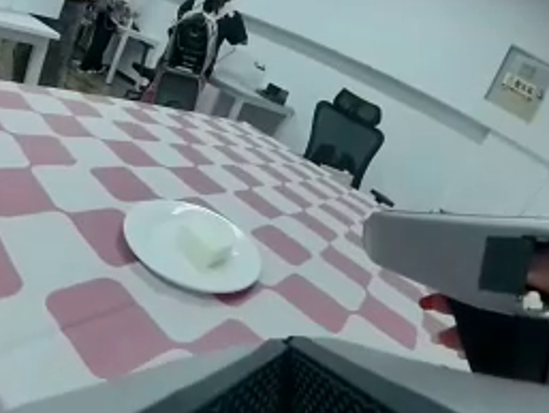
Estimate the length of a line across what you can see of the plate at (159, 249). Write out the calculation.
Real size ≈ 15.2 cm
Edge pixels: (121, 227), (261, 267)
Size in the image = sqrt((261 - 121)^2 + (267 - 227)^2) = 146 px
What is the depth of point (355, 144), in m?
2.116
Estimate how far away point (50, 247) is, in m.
0.237
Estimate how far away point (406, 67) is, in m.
2.738
